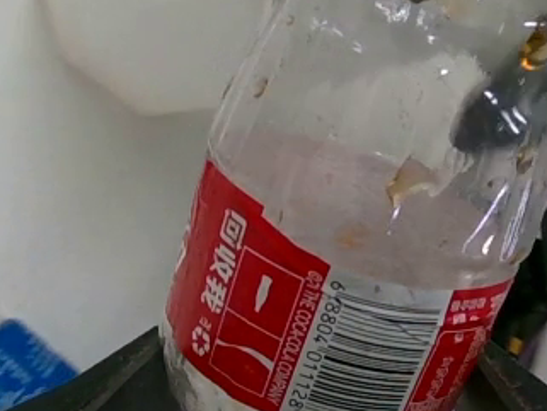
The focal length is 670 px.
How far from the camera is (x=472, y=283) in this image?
100 millimetres

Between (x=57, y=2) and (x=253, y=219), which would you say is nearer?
(x=253, y=219)

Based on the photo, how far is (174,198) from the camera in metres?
0.453

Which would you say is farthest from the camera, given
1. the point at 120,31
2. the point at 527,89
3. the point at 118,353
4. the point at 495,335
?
the point at 495,335

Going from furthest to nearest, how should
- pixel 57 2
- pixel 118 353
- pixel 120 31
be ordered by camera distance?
pixel 57 2
pixel 120 31
pixel 118 353

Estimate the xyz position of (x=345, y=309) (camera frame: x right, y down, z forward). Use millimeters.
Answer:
(11, 16, 99)

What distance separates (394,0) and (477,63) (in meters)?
0.014

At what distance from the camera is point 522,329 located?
21.23 inches

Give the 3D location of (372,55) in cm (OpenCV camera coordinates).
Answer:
(1.3, -2.0, 9.1)

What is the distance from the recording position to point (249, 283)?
0.104 metres

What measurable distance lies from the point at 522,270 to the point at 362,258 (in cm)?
45.5

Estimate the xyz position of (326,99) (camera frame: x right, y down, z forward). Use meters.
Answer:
(0.007, -0.015, 0.095)

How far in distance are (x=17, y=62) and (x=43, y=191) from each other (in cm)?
8.4

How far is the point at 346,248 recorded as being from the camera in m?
0.096

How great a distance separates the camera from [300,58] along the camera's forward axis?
0.096m

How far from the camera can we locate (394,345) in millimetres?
101

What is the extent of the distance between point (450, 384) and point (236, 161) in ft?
0.171

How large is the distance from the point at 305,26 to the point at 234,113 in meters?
0.018

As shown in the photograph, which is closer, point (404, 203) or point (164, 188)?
point (404, 203)

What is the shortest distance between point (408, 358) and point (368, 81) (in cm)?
4.3

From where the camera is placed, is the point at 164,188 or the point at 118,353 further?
the point at 164,188

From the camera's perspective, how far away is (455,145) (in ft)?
0.305

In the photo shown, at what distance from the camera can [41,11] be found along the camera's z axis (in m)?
0.450
